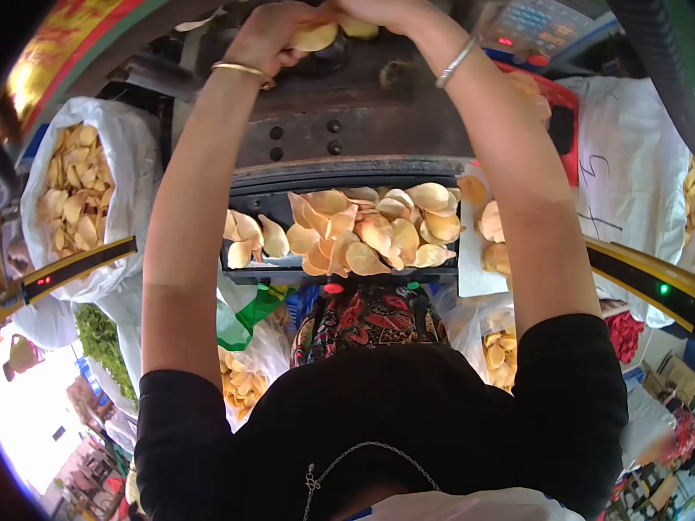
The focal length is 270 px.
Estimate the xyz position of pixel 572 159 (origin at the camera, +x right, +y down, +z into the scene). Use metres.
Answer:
(0.461, -0.217, 0.381)

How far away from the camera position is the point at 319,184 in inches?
18.22

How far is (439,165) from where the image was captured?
15.06 inches

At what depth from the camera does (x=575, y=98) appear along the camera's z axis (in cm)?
33.5

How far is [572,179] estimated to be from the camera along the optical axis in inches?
15.39

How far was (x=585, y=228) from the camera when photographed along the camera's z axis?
380 millimetres

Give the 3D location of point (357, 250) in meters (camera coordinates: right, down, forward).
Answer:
(0.017, -0.017, 0.481)

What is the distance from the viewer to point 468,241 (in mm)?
512

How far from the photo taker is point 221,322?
0.69m

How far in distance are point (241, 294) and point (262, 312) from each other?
135 millimetres

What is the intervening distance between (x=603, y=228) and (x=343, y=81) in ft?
1.65

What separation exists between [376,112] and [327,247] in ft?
0.83

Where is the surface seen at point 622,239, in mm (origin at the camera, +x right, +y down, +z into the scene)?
(468, -40, 275)

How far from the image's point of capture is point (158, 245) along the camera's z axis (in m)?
0.18

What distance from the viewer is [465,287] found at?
0.56 meters

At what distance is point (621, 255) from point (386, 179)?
1.231ft
